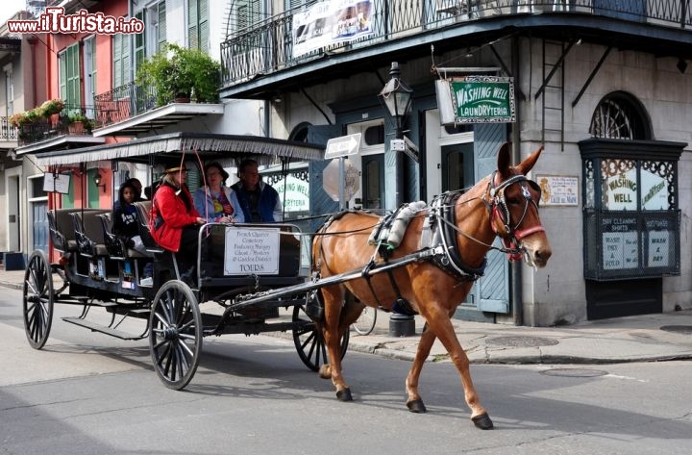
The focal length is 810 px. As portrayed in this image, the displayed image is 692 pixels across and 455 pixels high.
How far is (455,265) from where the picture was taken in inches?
240

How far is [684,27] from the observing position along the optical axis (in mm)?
13125

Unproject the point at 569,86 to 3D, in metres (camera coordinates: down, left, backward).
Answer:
(-2.17, -3.44, -12.45)

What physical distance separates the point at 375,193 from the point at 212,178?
670 cm

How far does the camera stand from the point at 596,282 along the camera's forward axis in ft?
41.3

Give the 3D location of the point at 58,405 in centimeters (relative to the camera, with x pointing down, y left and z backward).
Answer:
(151, 245, -689)

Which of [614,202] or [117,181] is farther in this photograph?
[117,181]

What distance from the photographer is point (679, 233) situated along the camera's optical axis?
1353 centimetres

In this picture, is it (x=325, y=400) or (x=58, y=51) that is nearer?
(x=325, y=400)

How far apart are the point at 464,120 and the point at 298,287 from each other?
5464 millimetres

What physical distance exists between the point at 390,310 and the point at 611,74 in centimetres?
782

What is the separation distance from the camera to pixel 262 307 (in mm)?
7891

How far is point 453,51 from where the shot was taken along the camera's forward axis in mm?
12852

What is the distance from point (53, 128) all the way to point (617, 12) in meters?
18.7

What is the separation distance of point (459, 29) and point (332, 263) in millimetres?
5293

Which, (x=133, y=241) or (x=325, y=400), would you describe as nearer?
(x=325, y=400)

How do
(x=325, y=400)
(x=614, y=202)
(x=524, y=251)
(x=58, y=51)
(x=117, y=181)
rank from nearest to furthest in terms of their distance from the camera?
(x=524, y=251) → (x=325, y=400) → (x=614, y=202) → (x=117, y=181) → (x=58, y=51)

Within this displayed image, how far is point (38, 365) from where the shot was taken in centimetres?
890

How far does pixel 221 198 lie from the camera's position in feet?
28.8

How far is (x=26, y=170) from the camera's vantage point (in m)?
29.7

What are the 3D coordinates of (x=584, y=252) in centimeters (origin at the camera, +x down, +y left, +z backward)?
(39, -370, -1252)

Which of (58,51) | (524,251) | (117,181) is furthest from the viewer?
(58,51)

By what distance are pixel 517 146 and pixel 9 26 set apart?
775 inches
